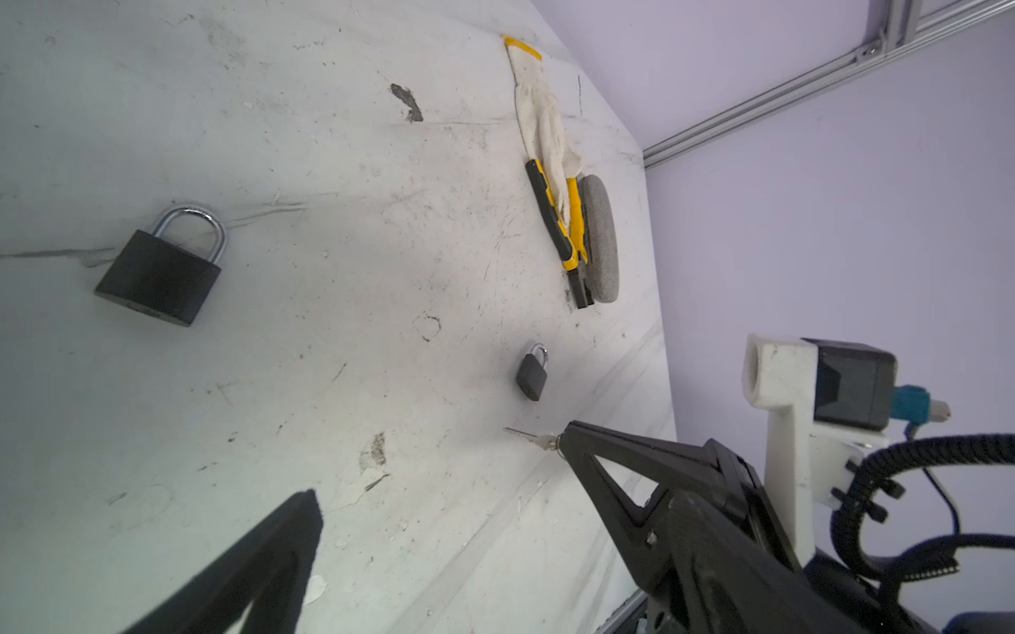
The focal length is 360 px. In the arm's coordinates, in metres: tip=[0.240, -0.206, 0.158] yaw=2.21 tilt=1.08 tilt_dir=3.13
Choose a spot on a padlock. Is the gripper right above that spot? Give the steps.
Padlock: pixel (156, 280)
Going straight down, the gripper lands at: (287, 479)
Gap right in the image: about -0.067 m
Gap up in the image: about 0.079 m
Image right, in the arm's axes = (cos(yaw), sin(yaw)) = (cos(2.21), sin(2.21)) = (-0.597, 0.803)
Image up, in the arm's axes = (-sin(yaw), cos(yaw)) = (-0.803, -0.597)
Move = gap right * image right + gap up * image up = -0.067 * (-0.597, 0.803) + 0.079 * (-0.803, -0.597) = (-0.023, -0.101) m
New position = tip + move = (0.240, -0.206) + (-0.023, -0.101) = (0.217, -0.307) m
Length of the move = sqrt((-0.023)^2 + (-0.101)^2) = 0.104 m
Lined up (within 0.02 m)? 0.104 >= 0.02, so no
